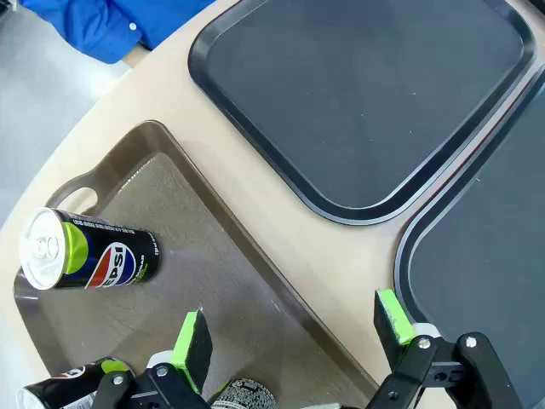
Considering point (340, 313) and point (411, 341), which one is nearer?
point (411, 341)

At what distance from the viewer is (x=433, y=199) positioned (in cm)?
23.0

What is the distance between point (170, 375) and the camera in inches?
3.44

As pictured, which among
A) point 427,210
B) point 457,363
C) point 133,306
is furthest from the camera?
point 133,306

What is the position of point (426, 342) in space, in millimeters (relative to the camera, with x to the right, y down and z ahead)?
(50, 44, 86)

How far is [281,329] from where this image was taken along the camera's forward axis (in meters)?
0.235

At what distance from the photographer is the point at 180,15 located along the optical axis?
348mm

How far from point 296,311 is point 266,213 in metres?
0.083

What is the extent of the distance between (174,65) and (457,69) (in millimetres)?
287

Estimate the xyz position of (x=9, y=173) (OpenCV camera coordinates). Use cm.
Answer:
(-138.0, -18.6, 119.0)

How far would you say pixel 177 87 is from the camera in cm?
28.6

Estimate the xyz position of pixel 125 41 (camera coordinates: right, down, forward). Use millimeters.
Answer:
(-216, -246, 372)

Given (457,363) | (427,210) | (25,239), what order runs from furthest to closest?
(427,210), (25,239), (457,363)

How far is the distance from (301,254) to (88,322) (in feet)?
0.751

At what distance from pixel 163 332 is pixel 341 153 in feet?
0.722

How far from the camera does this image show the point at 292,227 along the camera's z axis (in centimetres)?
24.7

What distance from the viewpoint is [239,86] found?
27.3cm

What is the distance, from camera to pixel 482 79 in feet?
0.763

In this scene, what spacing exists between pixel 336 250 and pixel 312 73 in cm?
15.9

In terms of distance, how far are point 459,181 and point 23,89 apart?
2014mm

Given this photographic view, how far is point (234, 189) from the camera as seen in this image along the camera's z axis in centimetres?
26.0

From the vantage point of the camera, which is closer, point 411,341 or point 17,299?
point 411,341

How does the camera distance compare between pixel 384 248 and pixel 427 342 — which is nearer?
pixel 427 342
